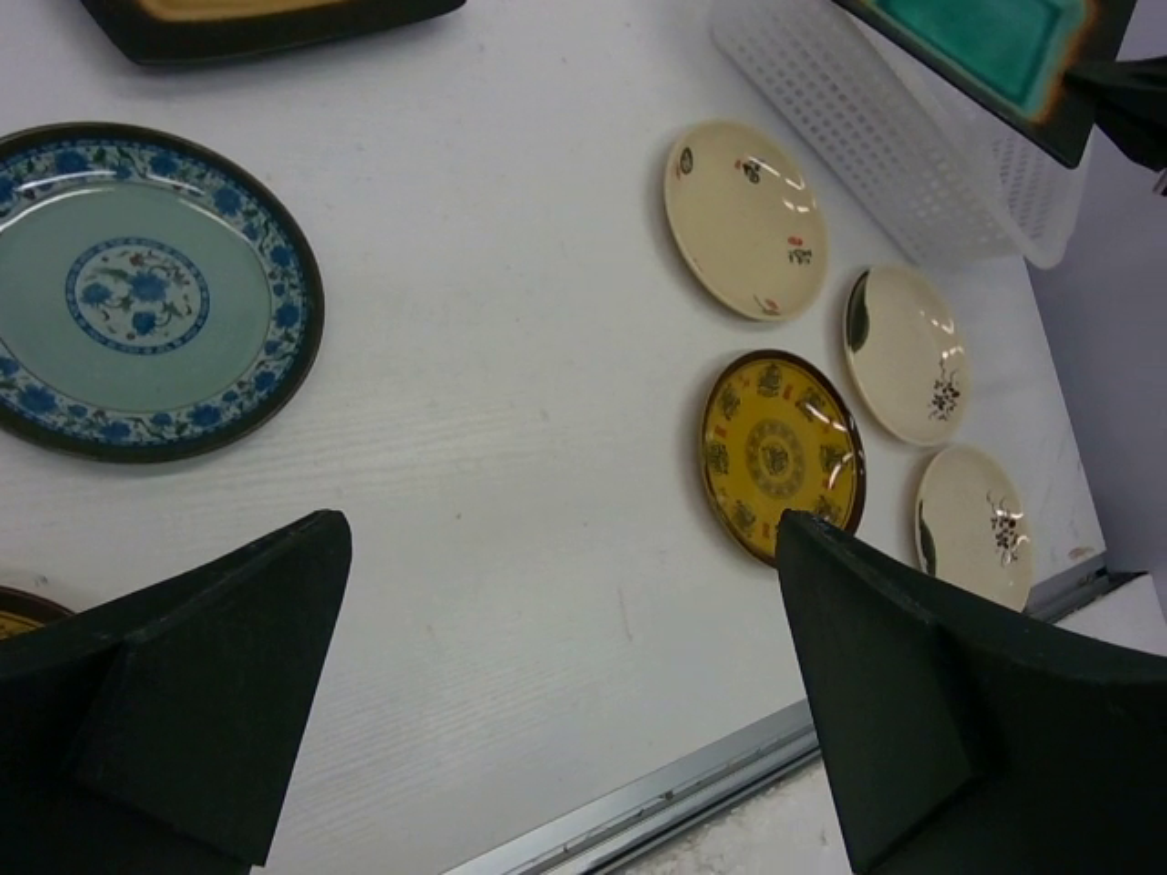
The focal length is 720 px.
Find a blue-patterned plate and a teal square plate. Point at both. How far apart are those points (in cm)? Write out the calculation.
Blue-patterned plate: at (165, 296), depth ≈ 31.1 cm
Teal square plate: at (1007, 53), depth ≈ 45.8 cm
Difference in the image plane ≈ 49.7 cm
Depth difference = 45.8 − 31.1 = 14.7 cm
Straight-line distance = √(difference in the image plane² + depth difference²) = √(49.7² + 14.7²) = 51.8 cm
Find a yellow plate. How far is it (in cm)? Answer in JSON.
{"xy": [779, 436], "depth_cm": 48.8}
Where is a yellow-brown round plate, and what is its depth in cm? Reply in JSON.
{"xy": [26, 611], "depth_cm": 26.2}
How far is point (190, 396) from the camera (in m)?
0.31
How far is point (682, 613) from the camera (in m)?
0.42
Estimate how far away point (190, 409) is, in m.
0.31
